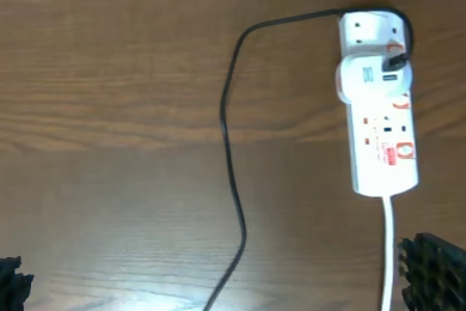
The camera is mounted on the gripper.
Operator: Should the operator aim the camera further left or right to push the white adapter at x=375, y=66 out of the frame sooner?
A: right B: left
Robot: B
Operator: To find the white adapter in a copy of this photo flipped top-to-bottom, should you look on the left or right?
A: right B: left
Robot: A
